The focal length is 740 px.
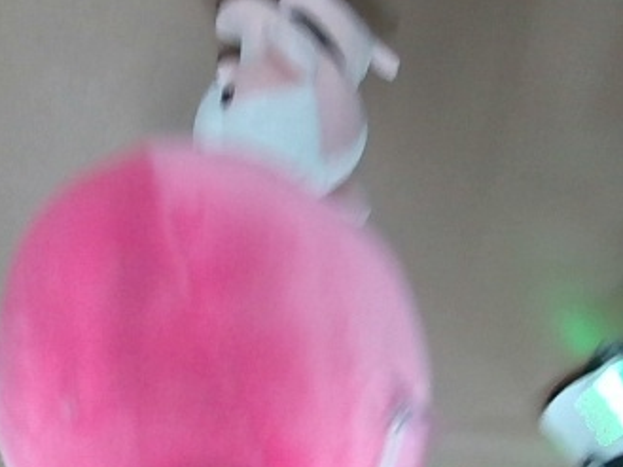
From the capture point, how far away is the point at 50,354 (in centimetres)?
20.3

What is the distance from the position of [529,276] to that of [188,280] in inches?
26.93

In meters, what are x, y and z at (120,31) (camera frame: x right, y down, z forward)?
(-0.147, -0.156, 0.553)

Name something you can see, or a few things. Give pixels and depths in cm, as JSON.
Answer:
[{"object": "toy", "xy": [207, 413], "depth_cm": 18.7}, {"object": "small pale pink-and-white puppy plush", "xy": [290, 89], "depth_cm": 45.0}]

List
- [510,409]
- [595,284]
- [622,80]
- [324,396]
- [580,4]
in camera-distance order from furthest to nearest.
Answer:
[510,409] > [595,284] > [622,80] > [580,4] > [324,396]

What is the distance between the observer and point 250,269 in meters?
0.21

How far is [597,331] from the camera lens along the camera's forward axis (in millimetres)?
922

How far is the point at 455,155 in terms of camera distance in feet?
2.29

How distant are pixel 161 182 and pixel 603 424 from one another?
2.948ft

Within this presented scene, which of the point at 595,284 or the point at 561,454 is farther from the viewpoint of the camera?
the point at 561,454

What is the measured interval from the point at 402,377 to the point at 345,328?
2.4 cm

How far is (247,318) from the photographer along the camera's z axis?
20.1 centimetres

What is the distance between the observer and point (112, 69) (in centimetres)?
57.2

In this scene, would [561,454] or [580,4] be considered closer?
[580,4]

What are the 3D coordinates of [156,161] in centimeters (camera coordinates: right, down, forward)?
(-5.0, -2.3, 23.1)

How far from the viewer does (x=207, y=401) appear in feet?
0.62

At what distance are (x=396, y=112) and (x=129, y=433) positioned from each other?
50.9 centimetres

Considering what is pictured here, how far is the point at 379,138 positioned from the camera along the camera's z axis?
66.8 centimetres
